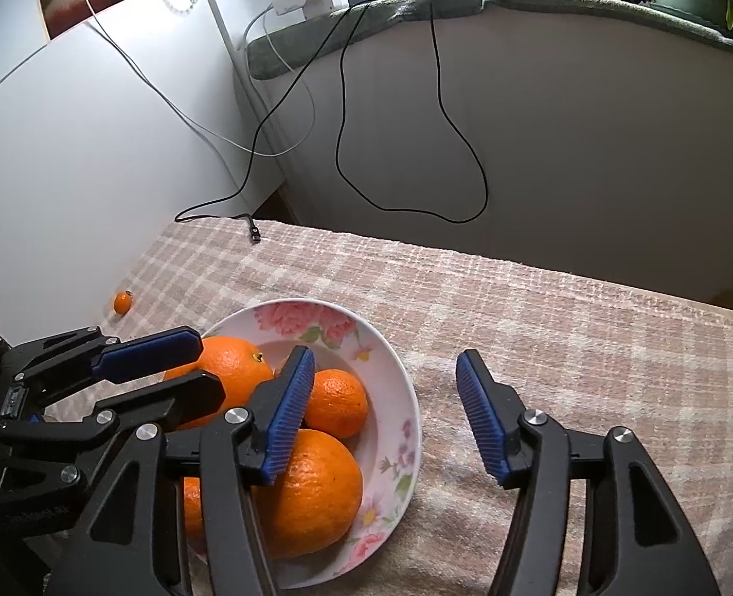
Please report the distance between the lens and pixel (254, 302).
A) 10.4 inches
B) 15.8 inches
A)
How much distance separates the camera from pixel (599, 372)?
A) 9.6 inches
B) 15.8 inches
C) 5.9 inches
C)
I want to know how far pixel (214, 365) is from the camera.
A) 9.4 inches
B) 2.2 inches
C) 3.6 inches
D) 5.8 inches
D)
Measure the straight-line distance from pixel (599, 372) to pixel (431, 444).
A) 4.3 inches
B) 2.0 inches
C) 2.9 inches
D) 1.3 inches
A)
